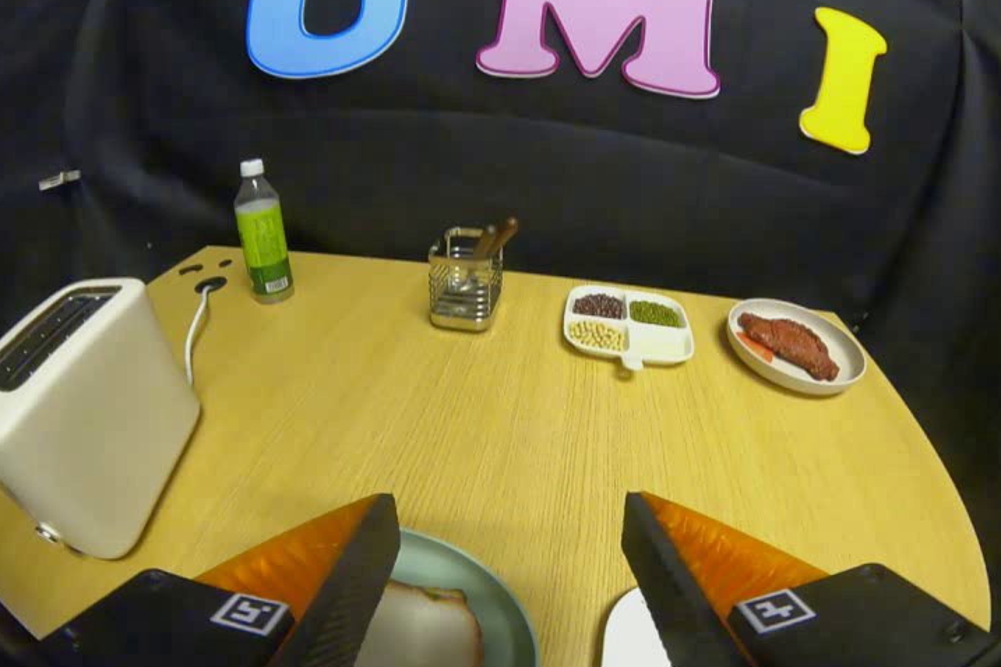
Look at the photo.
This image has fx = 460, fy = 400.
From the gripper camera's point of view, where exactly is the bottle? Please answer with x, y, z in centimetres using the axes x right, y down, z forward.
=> -32.7, -11.2, 51.2
